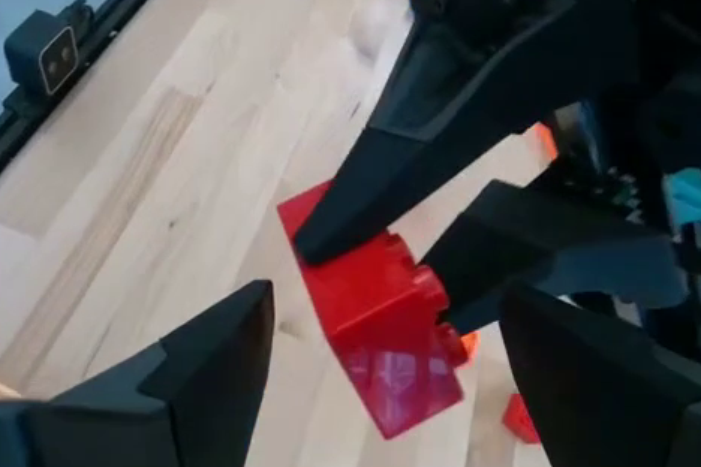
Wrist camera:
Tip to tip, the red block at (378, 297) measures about 39 millimetres.
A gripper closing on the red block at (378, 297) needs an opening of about 24 millimetres.
